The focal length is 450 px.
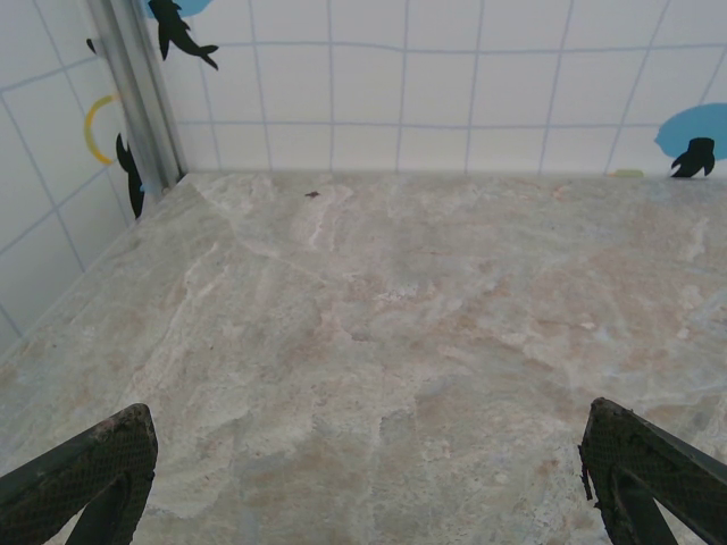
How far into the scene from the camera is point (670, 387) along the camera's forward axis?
23.6 cm

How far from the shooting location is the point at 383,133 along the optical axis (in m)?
0.48

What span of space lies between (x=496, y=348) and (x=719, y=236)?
9.04 inches

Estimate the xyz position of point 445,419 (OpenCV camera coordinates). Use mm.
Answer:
(43, 74, 226)

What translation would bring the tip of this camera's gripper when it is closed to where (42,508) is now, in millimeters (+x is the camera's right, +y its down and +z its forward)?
(-48, 1, -32)

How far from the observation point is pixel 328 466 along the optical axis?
20.9 centimetres

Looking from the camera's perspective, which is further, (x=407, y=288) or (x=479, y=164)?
(x=479, y=164)

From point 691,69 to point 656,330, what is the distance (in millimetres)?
295

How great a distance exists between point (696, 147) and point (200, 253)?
19.50 inches

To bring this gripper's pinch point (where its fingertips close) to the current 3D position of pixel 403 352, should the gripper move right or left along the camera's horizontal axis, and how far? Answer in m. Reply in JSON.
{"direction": "right", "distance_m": 0.023}

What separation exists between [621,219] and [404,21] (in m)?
0.26

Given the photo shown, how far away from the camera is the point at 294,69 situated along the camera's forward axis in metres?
0.45

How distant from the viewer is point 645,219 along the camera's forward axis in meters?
0.37

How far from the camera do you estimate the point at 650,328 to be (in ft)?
0.89

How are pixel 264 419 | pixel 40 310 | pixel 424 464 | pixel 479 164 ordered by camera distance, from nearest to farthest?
pixel 424 464, pixel 264 419, pixel 40 310, pixel 479 164

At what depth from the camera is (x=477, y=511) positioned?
0.19m

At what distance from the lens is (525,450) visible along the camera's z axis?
21.1cm

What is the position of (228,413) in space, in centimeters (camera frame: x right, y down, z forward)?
(-7.0, 7.3, 23.4)

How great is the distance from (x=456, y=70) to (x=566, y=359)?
306mm

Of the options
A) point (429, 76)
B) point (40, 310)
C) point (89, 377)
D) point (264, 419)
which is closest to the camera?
point (264, 419)

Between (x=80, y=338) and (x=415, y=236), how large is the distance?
0.25 metres

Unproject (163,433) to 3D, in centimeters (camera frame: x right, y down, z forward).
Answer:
(-10.2, 8.1, 22.6)

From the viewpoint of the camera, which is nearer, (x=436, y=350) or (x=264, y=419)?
(x=264, y=419)

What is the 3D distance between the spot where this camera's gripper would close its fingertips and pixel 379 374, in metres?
0.16

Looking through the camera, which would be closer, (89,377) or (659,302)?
(89,377)

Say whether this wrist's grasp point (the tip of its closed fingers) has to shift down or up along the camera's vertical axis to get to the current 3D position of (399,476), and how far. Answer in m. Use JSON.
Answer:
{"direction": "down", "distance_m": 0.060}

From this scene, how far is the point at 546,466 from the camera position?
205 mm
